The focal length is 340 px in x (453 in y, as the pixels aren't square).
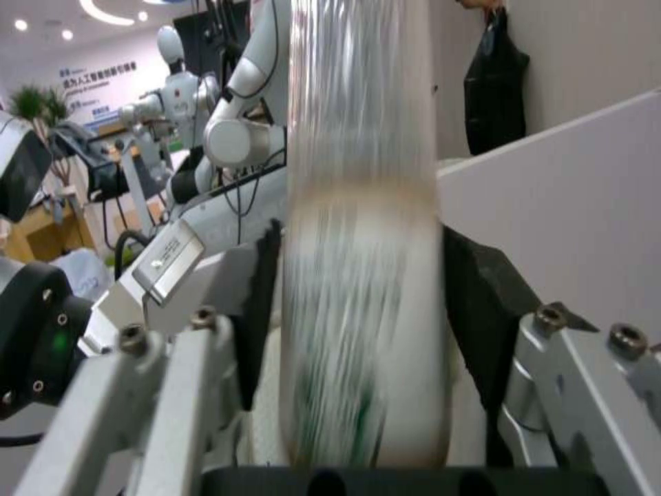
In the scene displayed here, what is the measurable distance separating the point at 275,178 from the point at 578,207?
0.691 m

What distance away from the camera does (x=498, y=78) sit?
1.142 metres

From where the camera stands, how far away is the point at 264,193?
92.8 centimetres

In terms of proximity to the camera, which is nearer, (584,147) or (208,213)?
(584,147)

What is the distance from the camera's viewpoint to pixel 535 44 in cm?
102.6

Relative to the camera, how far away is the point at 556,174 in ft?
1.824

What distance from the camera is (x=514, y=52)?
1.092 meters

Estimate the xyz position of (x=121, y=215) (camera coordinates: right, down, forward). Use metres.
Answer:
(-1.629, -0.193, 2.611)

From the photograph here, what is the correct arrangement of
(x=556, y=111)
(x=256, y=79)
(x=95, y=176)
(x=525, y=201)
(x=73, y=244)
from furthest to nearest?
(x=95, y=176)
(x=73, y=244)
(x=556, y=111)
(x=256, y=79)
(x=525, y=201)

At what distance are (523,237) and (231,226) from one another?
2.250ft

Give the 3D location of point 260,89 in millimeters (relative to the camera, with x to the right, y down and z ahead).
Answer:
(-168, -289, 810)

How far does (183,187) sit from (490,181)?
1.738 meters

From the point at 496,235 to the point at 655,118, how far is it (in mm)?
331

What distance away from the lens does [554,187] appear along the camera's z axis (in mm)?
560

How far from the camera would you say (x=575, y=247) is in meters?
0.594

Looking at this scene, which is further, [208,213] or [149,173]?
[149,173]

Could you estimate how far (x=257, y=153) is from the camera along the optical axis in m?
0.810

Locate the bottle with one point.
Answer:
(361, 275)
